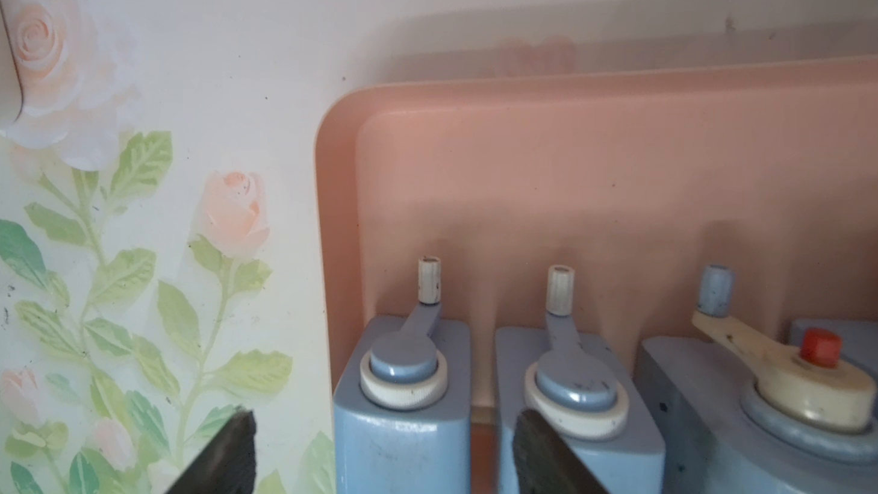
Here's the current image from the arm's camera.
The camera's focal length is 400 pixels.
Prompt: What advance is still needed to bring the fingertips level with the pink tray located at (786, 171)?
A: 0.16 m B: 0.10 m
Response: B

Prompt: how to center the jaws on the pink tray located at (786, 171)? left or right, up or down, how much
A: left: 0.17 m, then up: 0.02 m B: right: 0.17 m, then up: 0.02 m
Response: B

